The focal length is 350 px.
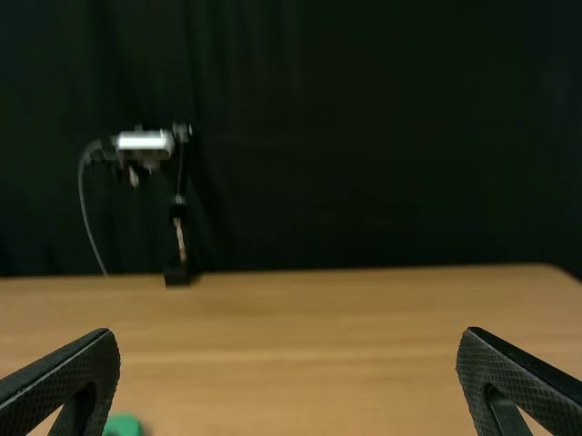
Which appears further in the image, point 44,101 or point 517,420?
point 44,101

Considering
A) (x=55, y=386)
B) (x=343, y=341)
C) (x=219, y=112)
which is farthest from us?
(x=219, y=112)

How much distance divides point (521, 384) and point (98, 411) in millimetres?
95

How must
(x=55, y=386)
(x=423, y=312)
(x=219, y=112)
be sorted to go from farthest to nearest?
(x=219, y=112), (x=423, y=312), (x=55, y=386)

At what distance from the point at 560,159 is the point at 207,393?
0.75m

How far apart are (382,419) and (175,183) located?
0.54 m

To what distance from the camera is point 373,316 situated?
0.54 meters

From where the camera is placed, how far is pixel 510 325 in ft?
1.65

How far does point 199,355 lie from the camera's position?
47.5cm

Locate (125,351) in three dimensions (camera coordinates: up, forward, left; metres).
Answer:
(-0.183, 0.487, 0.221)

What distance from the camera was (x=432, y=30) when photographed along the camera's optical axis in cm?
61.8

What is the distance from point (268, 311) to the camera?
565 mm

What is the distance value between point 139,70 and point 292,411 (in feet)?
2.09

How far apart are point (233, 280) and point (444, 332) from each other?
36.5cm

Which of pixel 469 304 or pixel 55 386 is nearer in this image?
pixel 55 386

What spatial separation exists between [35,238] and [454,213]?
919 millimetres

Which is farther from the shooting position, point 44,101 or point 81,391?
point 44,101

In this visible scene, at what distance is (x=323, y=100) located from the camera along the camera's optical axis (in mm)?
669

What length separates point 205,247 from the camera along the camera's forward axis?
2.588 feet

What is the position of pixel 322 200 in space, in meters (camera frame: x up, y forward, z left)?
(0.040, 0.735, -0.077)

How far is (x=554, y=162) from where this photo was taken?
68.1cm

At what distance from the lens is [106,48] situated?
2.151ft

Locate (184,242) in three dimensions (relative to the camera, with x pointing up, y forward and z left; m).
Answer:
(-0.043, 0.673, 0.192)
